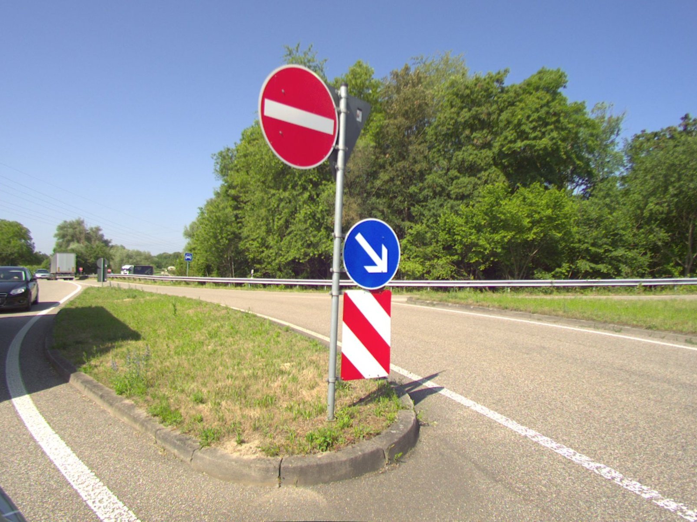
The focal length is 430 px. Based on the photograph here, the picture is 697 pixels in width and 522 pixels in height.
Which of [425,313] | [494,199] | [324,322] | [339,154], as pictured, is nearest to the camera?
[339,154]

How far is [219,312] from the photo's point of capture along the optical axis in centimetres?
1188

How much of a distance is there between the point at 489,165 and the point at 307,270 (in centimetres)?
1604

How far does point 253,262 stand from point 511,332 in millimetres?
34406

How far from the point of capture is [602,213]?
31315 millimetres

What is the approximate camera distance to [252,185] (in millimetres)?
40162

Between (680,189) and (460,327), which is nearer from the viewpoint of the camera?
(460,327)

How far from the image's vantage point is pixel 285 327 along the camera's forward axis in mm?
8717

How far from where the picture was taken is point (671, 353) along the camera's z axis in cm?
715

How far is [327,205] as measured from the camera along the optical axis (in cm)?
3155

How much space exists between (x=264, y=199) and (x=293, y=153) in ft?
102

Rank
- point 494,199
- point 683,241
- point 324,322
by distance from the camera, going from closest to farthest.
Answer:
point 324,322, point 494,199, point 683,241

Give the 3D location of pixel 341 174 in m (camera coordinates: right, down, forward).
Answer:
(-0.60, -6.47, 33.38)

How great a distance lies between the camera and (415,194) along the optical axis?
36.6 m

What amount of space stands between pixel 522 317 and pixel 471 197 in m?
23.1

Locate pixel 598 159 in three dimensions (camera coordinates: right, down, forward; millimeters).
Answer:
(25269, -9984, 45832)

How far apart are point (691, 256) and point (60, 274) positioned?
71029mm

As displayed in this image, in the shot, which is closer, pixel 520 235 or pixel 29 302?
pixel 29 302

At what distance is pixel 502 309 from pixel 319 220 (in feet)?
74.7

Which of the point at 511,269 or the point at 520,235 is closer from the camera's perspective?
the point at 520,235

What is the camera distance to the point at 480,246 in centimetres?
3047

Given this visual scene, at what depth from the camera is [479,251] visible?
29315mm

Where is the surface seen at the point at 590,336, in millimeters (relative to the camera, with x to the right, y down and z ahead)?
(4669, 1423, 8744)
